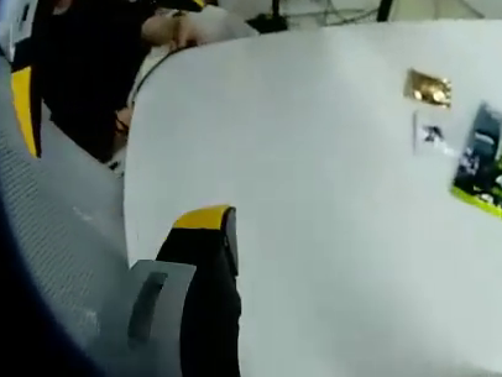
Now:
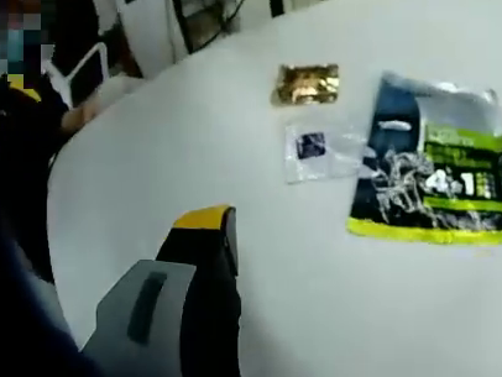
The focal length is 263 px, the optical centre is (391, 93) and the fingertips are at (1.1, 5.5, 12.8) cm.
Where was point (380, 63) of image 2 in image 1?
[479, 89]
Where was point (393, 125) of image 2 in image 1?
[483, 138]
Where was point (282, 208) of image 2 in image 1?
[407, 169]
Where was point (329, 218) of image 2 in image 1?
[439, 184]
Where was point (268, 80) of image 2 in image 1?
[400, 76]
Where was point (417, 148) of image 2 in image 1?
[495, 157]
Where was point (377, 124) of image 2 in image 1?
[474, 134]
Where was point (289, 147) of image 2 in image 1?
[415, 130]
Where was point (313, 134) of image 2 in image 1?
[432, 126]
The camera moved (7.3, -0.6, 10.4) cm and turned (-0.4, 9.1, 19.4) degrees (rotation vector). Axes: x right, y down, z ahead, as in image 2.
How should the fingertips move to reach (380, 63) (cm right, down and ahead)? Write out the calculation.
Match in image 1: (479, 89)
Lens distortion: too large to triangulate
Depth ≈ 28.3 cm
Right of the camera = (x - centre x) * depth / focal length = (380 - 391) * 28.3 / 263 = -1.2 cm
Down from the camera = (y - centre y) * depth / focal length = (63 - 93) * 28.3 / 263 = -3.2 cm
From the fingertips = (right, down, depth) - fingertips = (-1.2, -3.2, 28.3) - (1.1, 5.5, 12.8) = (-2.3, -8.7, 15.5) cm
If I closed now, would that point be between the fingertips? no
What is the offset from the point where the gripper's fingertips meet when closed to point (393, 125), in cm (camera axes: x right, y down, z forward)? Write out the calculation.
Match in image 1: (483, 138)
Lens distortion: too large to triangulate
Depth ≈ 21.2 cm
Right of the camera = (x - centre x) * depth / focal length = (393 - 391) * 21.2 / 263 = 0.2 cm
Down from the camera = (y - centre y) * depth / focal length = (125 - 93) * 21.2 / 263 = 2.6 cm
From the fingertips = (right, down, depth) - fingertips = (0.2, 2.6, 21.2) - (1.1, 5.5, 12.8) = (-0.9, -2.9, 8.4) cm
If I closed now, would that point be between the fingertips? no
